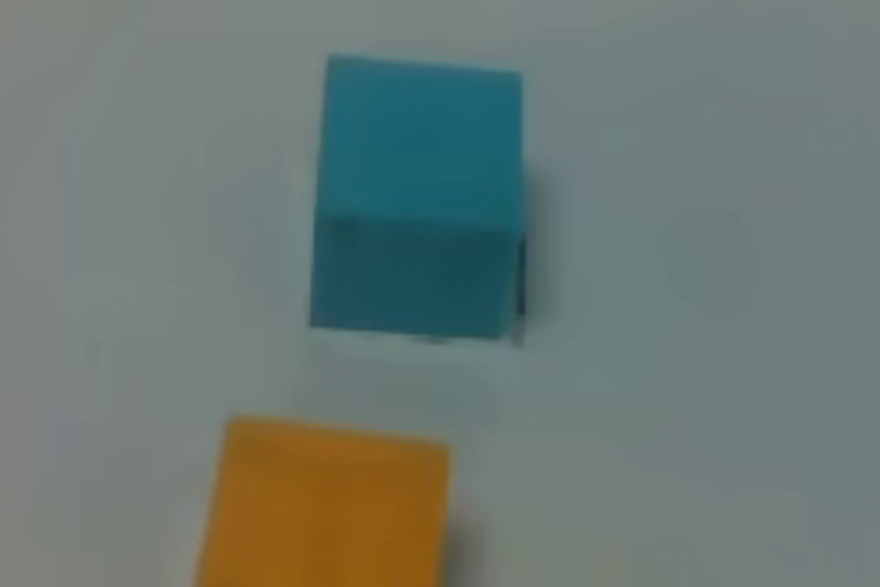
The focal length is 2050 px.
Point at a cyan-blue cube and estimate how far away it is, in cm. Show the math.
Location: (421, 162)
Edge pixels: (413, 332), (429, 66)
Size in pixels = sqrt((429 - 413)**2 + (332 - 66)**2) = 266 px
Physical size ~ 5.4 cm
Depth = focal length * physical size / size in pixels = 2050 * 5.4 / 266 = 41.6 cm
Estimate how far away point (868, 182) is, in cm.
46.7
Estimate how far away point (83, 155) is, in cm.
44.2
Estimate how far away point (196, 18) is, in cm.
46.9
